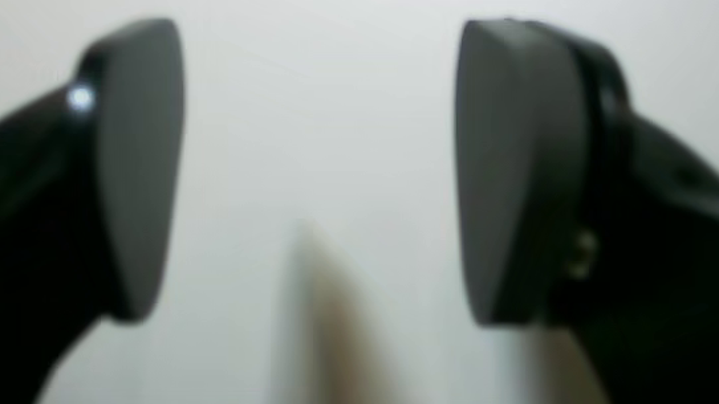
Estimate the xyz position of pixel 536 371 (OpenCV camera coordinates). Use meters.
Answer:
(0.033, 0.031, 0.141)

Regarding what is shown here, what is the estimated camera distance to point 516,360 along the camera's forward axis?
0.142 meters

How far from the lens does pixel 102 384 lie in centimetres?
17.5

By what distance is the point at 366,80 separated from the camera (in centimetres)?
15.2

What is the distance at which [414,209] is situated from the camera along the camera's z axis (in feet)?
0.485

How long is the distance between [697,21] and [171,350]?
12.9 cm

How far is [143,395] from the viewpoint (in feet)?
0.563

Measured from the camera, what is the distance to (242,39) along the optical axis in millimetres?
162

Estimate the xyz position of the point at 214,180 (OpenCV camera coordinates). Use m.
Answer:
(-0.033, -0.005, 0.165)

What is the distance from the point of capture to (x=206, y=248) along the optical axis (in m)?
0.166

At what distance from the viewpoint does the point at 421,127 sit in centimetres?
14.7

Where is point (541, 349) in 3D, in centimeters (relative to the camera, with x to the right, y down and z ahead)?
(3.4, 2.7, 14.0)

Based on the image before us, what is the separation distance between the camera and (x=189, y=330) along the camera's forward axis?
167 mm

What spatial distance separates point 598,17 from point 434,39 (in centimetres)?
3.2

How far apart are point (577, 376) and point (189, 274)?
8.5 cm
